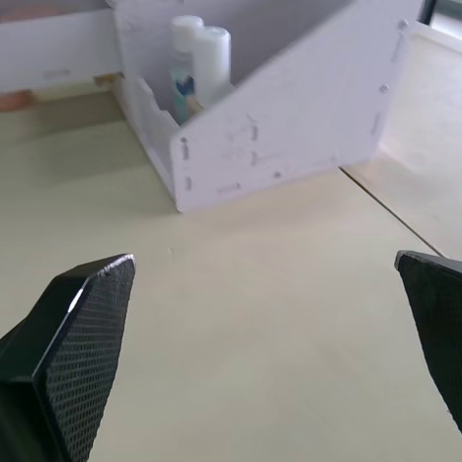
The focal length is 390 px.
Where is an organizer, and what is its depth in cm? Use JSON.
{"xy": [317, 63], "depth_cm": 25.8}
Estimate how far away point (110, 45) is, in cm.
30.6
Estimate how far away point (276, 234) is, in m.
0.28
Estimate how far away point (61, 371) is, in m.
0.06
